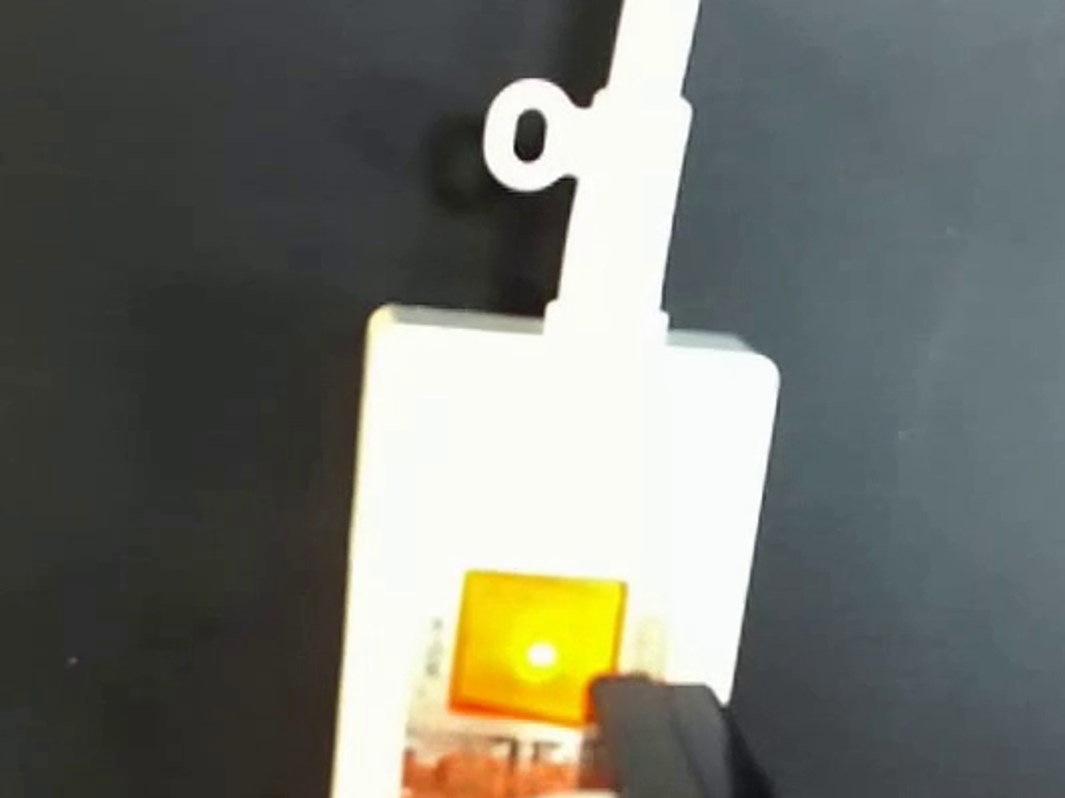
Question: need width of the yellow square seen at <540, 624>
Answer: 0.02 m

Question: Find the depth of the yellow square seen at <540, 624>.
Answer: It's about 0.19 m away.

